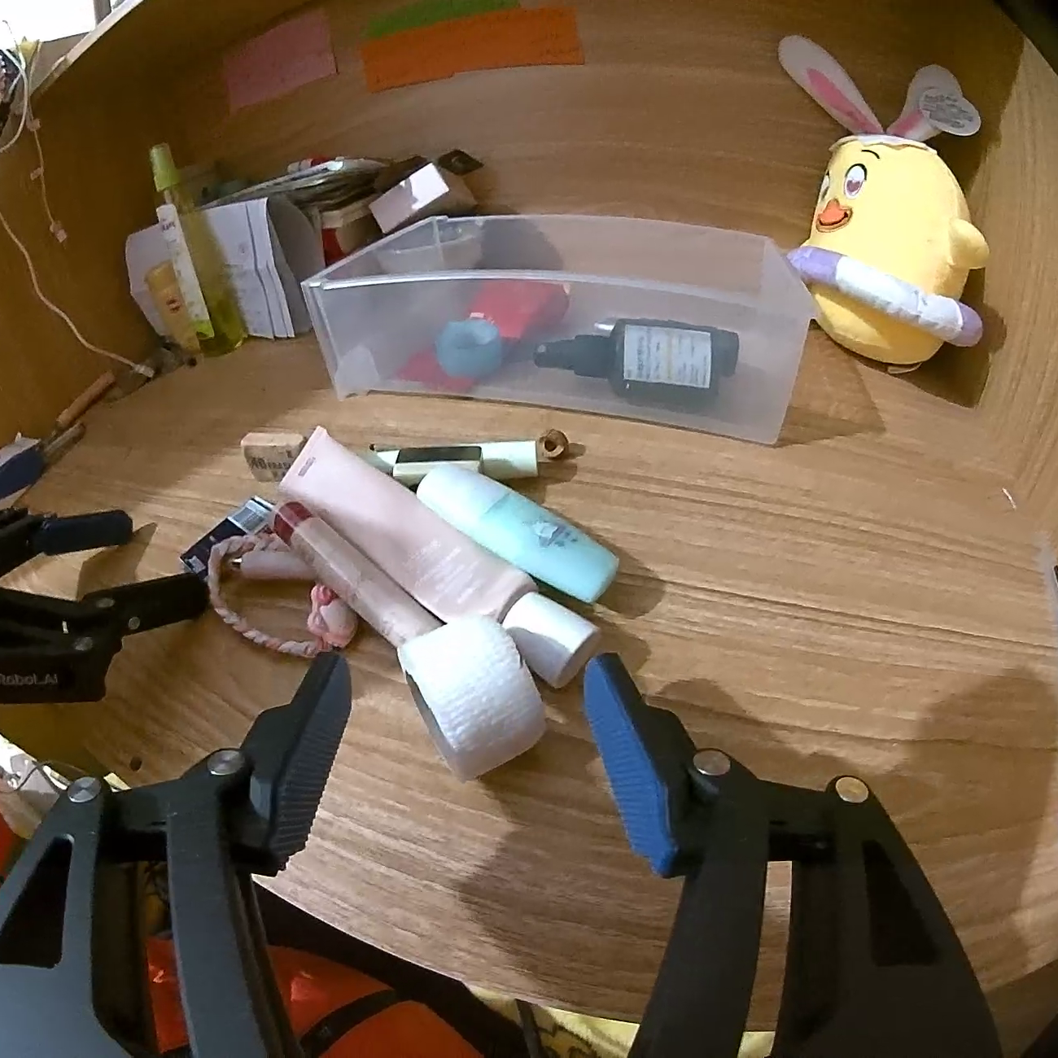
For the pink tube, is its width over 3 in? Yes or no?
Answer:
No.
For the mint bottle near (522,534), is its width over 2 in? Yes or no?
Answer:
No.
In three-dimensional space, how far apart are the dark bottle near (669,359) and the white tape roll near (482,701) in inches?
Answer:
6.9 in.
From this vantage point, how far off is the mint bottle near (522,534) in inches?
Answer:
6.2 in.
Between the pink tube and the dark bottle near (669,359), which is at greater depth?
Answer:
The dark bottle.
How distant is the mint bottle near (522,534) from the pink tube near (408,538) in inches?
Answer:
1.5 in.
